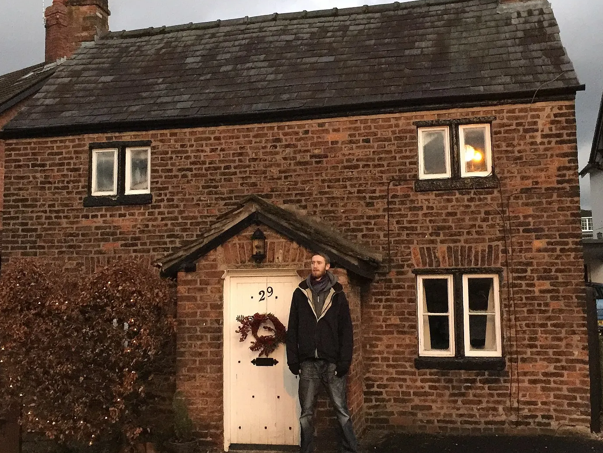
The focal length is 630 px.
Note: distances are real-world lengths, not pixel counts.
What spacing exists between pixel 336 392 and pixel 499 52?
19.1 ft

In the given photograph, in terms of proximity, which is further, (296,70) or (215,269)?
(296,70)

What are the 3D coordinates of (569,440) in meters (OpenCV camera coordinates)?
(3.30, 2.63, 7.91)

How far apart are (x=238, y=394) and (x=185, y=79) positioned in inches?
221

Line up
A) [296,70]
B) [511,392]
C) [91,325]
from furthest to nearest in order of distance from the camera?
[296,70] > [511,392] > [91,325]

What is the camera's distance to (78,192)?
10.1m

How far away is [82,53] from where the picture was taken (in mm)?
12473

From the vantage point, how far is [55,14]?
66.5 ft

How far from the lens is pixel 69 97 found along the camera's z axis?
1098cm

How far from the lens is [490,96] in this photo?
29.0ft

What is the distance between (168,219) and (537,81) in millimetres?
5713

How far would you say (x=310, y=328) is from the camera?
6.95 m

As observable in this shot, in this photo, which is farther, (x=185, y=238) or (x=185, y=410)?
(x=185, y=238)

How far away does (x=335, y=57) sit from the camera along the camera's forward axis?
10510 mm

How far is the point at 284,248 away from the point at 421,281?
2157mm

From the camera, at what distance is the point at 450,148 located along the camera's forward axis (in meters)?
8.99

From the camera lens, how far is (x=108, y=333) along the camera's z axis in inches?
278

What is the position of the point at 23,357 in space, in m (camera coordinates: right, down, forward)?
(-3.16, 1.48, 7.18)

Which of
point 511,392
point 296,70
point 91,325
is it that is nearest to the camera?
point 91,325

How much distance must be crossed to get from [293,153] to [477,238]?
9.59 ft

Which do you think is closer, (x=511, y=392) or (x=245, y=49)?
(x=511, y=392)

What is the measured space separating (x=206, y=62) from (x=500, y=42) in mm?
5026

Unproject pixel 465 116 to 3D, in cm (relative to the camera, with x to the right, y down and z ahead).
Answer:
(233, -157, 898)
